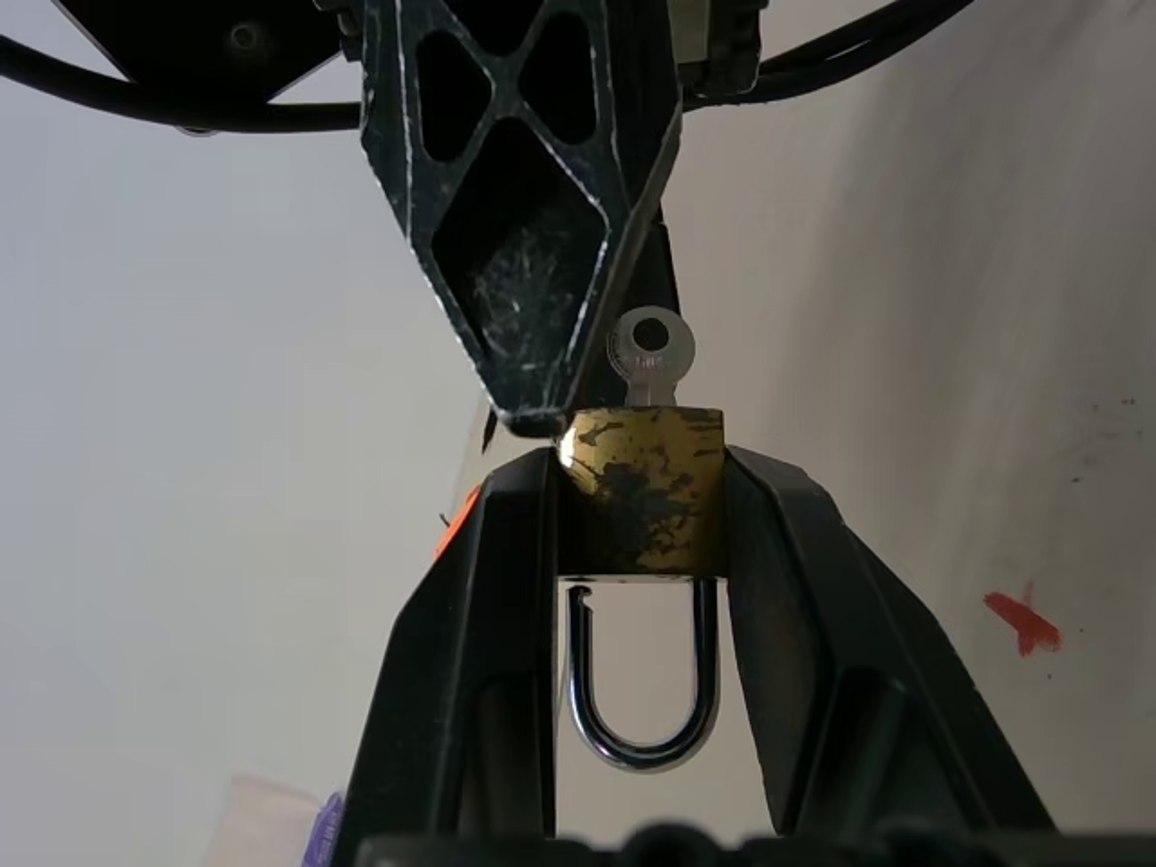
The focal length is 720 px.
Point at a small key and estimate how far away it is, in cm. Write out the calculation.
Location: (652, 342)
Endpoints: (609, 356), (694, 356)
Size in the image = 694 - 609 = 85 px
Actual size ≈ 1.2 cm
Depth = focal length × actual size / size in the image = 720 × 1.2 / 85 = 10.2 cm
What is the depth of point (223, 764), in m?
0.55
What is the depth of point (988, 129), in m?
0.17
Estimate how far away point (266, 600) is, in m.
0.56
